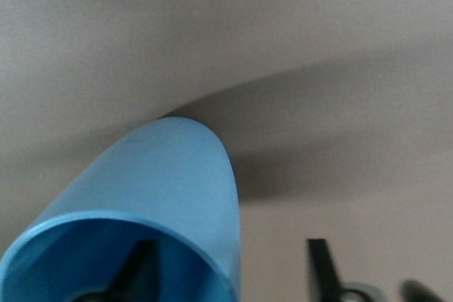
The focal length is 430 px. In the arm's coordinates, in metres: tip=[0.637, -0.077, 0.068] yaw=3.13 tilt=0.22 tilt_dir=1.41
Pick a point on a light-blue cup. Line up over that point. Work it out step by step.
Light-blue cup: at (162, 185)
Where the gripper would land: (232, 255)
Gap right in the image ≈ -0.022 m
Gap up in the image ≈ 0.034 m
Image right, in the arm's axes = (cos(yaw), sin(yaw)) = (cos(3.13), sin(3.13)) = (-1.000, 0.012)
Image up, in the arm's axes = (-sin(yaw), cos(yaw)) = (-0.012, -1.000)
Move = gap right * image right + gap up * image up = -0.022 * (-1.000, 0.012) + 0.034 * (-0.012, -1.000) = (0.022, -0.034) m
Target = tip + move = (0.637, -0.077) + (0.022, -0.034) = (0.659, -0.111) m
Distance to move = sqrt(0.022^2 + (-0.034)^2) = 0.040 m
Lined up before the move (within 0.02 m)? 0.040 >= 0.02, so no
